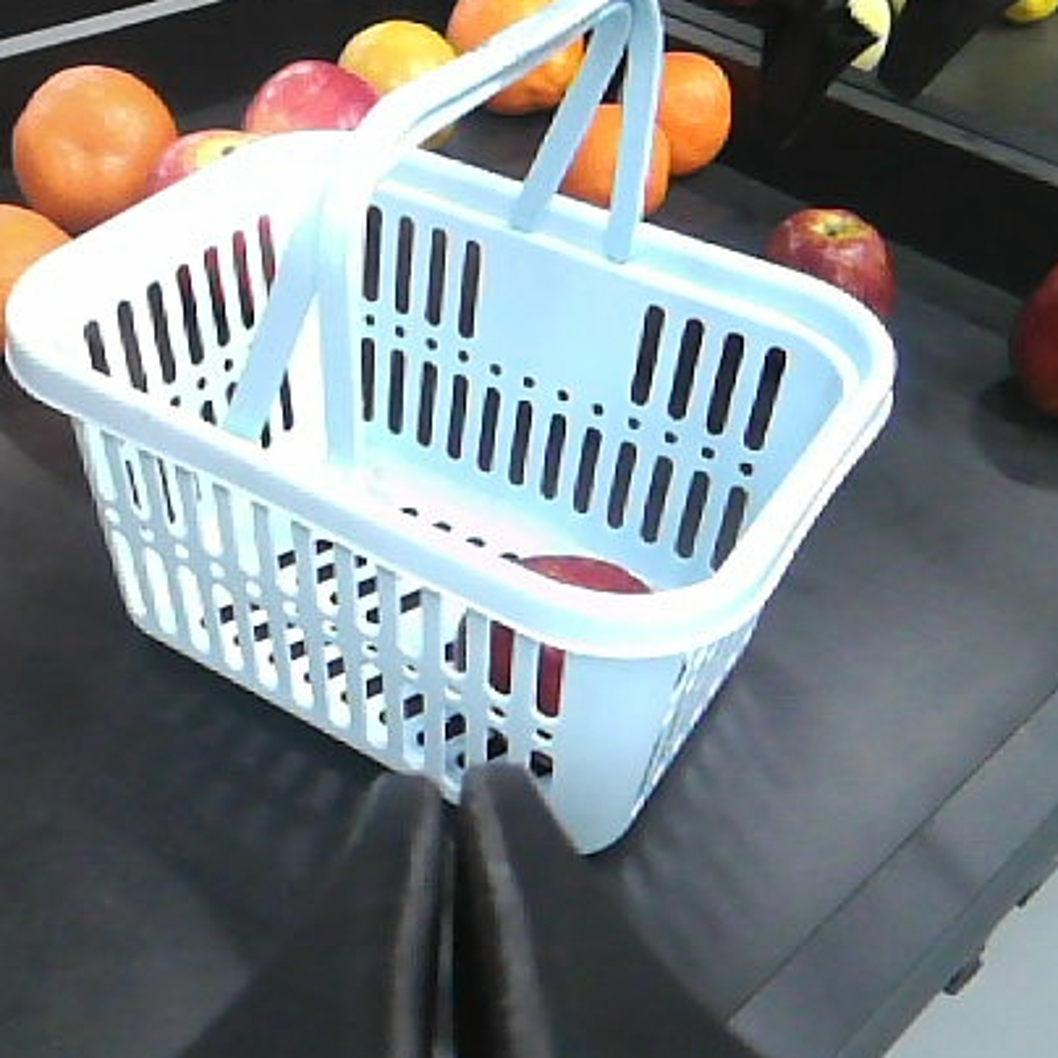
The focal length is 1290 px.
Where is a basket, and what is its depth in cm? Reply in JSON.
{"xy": [386, 399], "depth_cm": 59.2}
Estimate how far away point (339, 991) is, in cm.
7.9
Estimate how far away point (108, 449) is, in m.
0.436
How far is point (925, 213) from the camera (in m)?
0.774
